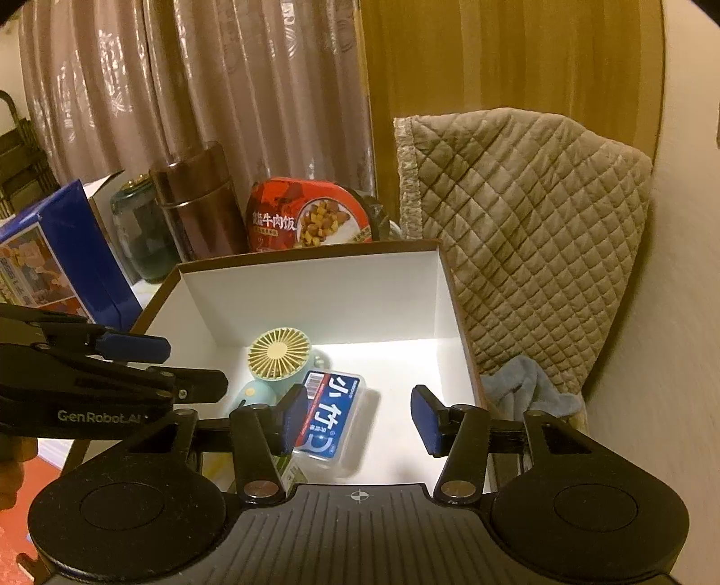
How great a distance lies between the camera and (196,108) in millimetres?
1051

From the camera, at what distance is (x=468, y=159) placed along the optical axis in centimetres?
38.8

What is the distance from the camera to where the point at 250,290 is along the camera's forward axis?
0.993 feet

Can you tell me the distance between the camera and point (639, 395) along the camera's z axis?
47.3 cm

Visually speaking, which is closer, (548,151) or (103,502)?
(103,502)

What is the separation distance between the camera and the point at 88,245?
29.8 cm

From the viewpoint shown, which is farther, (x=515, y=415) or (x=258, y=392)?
(x=515, y=415)

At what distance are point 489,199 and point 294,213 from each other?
0.25 m

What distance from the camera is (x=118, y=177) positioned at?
0.44 m

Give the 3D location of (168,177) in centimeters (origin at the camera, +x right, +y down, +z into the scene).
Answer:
(-24.4, -17.1, 35.8)

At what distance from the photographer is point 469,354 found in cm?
18.5

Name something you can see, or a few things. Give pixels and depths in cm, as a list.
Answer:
- blue label [330,415]: 25.2 cm
- blue cloth [526,388]: 48.9 cm
- pale blue hand fan [274,361]: 29.6 cm
- white-lined cardboard box [315,287]: 30.0 cm

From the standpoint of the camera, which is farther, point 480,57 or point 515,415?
point 515,415

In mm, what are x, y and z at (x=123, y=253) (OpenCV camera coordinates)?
(-391, -96, 454)

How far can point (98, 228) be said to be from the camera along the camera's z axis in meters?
0.32

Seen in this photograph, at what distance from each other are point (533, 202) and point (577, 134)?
12.4 centimetres

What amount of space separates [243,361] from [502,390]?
1.286 feet

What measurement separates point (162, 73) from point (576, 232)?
1446mm
